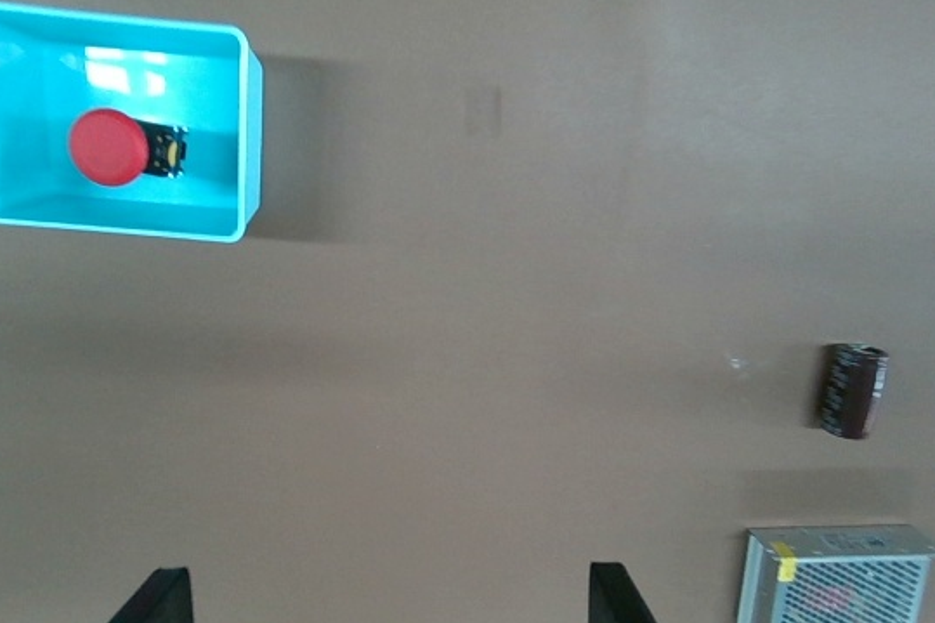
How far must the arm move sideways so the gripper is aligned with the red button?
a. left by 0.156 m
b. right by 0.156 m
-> a
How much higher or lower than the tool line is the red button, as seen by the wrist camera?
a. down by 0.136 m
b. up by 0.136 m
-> b
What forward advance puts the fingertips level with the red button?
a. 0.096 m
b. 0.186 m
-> b
